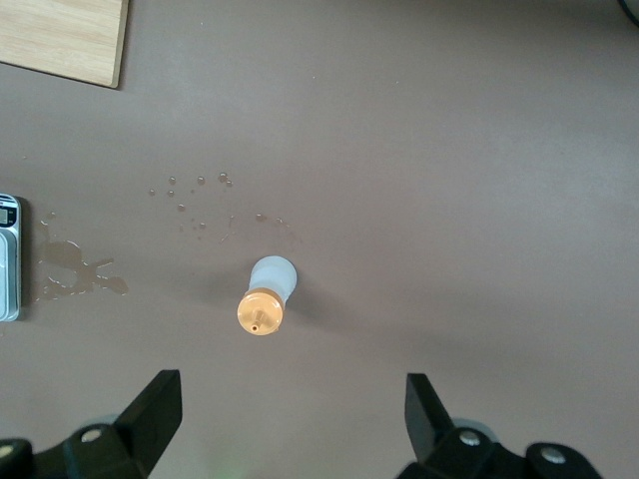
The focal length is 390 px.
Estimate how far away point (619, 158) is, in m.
0.561
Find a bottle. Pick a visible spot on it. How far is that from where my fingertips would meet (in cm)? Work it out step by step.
Where the fingertips would meet: at (296, 381), depth ≈ 16.4 cm
Bottle: at (274, 274), depth ≈ 52.8 cm
Forward = object depth − fingertip depth = 52.8 − 16.4 = 36.4 cm
Right of the fingertips ≈ -5.4 cm
Down from the fingertips ≈ -1.4 cm
Distance = √(forward² + right² + down²) = √(36.4² + (-5.4)² + (-1.4)²) = 36.8 cm
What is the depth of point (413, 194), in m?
0.579
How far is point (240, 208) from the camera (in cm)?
59.0
